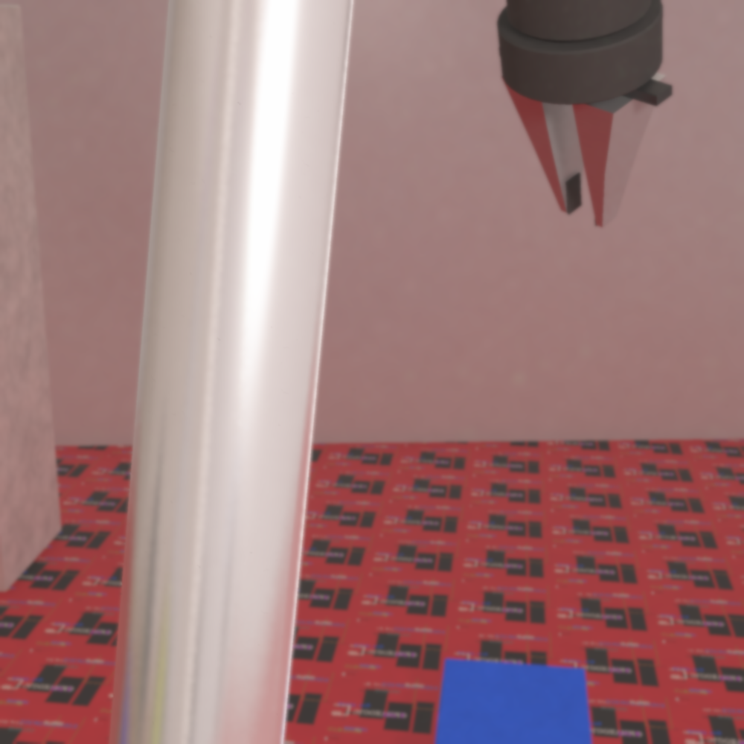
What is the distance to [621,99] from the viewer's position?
52.9 centimetres

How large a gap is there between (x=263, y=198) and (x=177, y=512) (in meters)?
0.072

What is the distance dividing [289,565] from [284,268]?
0.227 feet

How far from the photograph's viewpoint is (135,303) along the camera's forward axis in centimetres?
327.8

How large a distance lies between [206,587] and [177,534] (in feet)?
0.044

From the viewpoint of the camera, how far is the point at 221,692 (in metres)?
0.259

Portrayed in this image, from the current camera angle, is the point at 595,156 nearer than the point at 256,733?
No

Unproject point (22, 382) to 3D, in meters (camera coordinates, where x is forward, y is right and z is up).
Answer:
(2.563, -0.780, -0.024)

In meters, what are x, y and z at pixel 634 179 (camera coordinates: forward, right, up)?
(3.248, 0.743, 0.545)

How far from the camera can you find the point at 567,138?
1.905ft

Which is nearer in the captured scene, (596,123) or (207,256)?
(207,256)

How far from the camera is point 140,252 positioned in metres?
3.235

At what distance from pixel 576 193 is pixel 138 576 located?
0.405 m

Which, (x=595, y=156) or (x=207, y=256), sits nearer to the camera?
(x=207, y=256)

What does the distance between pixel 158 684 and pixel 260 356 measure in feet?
0.256

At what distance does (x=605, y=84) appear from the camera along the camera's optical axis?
0.513m

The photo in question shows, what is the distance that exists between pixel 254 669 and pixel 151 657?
24 mm

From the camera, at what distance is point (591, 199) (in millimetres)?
582

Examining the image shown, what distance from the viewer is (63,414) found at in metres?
3.364

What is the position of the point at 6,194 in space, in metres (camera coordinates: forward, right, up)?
(2.438, -0.777, 0.377)

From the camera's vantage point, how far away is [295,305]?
0.257 metres
